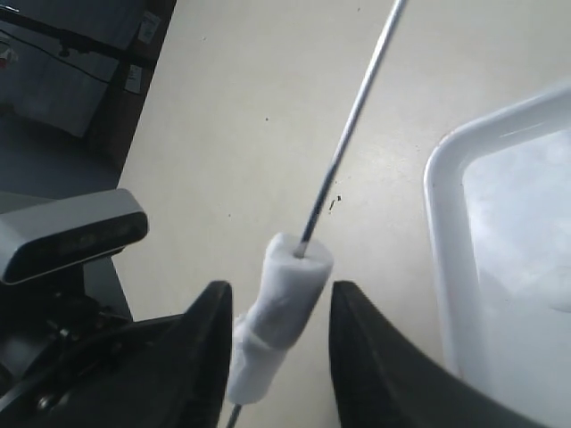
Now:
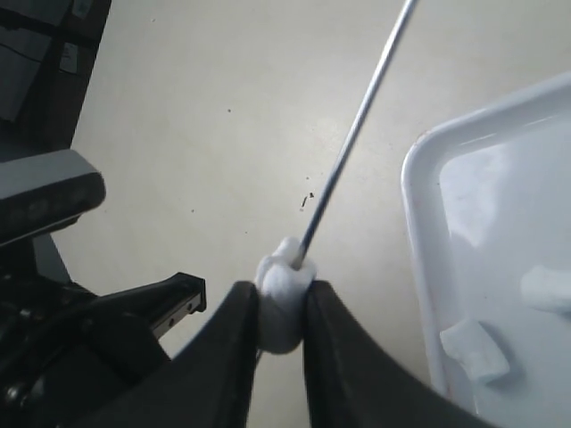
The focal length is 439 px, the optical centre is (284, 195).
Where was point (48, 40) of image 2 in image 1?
[116, 63]
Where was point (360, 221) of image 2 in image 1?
[385, 223]
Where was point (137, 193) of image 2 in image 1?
[182, 199]
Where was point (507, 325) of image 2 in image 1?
[526, 328]
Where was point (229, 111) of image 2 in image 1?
[267, 120]
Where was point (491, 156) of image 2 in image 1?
[513, 156]
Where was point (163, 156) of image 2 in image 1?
[207, 164]
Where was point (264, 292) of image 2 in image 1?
moved
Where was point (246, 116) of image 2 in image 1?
[282, 124]
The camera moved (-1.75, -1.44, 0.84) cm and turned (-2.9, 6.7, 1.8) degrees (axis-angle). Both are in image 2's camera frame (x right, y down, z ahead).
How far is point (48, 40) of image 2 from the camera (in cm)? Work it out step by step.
Same point in image 1: (116, 63)
Lens distortion: small
Corrected for the turn = (116, 63) rotated by (2.9, -6.7, -1.8) degrees = (46, 37)
Disparity in y = 37 - 40 = -3 px, too small to triangulate
Depth by eye ~ 143.7 cm
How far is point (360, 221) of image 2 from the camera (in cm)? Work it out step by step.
Same point in image 1: (385, 223)
Lens distortion: small
Corrected for the turn = (385, 223) rotated by (2.9, -6.7, -1.8) degrees = (332, 198)
Disparity in x = 332 - 360 = -28 px
Pixels from centre = 332 - 284 = 48 px
Depth = (focal length * move right - pixels from centre * move ahead) / disparity = (439 * (-1.75) - 48 * 0.84) / (-28) = (-768.25 - 40.32) / (-28) = -808.57 / (-28) = 28.9 cm
